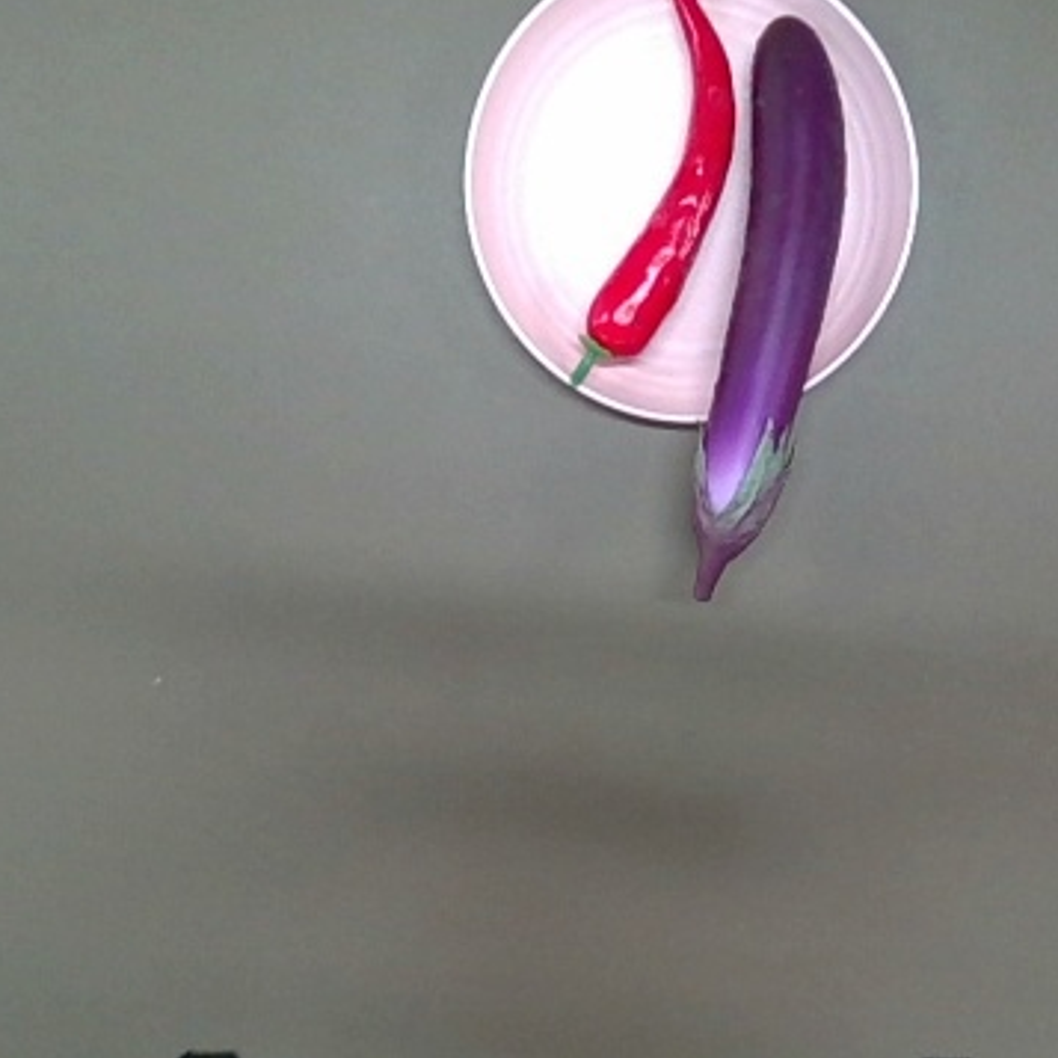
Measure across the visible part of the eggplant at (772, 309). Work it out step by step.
True size ≈ 22.4 cm
Endpoints: (737, 554), (814, 29)
Size in the image = sqrt((814 - 737)^2 + (554 - 29)^2) = 531 px
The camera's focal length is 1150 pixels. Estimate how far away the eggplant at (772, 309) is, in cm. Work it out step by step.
Depth = focal length * true size / size in the image = 1150 * 22.4 / 531 = 48.5 cm
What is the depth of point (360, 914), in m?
0.59
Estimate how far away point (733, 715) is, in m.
0.57
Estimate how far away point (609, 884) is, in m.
0.59
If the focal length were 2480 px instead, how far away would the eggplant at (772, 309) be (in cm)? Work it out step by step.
Depth = focal length * true size / size in the image = 2480 * 22.4 / 531 = 104.6 cm
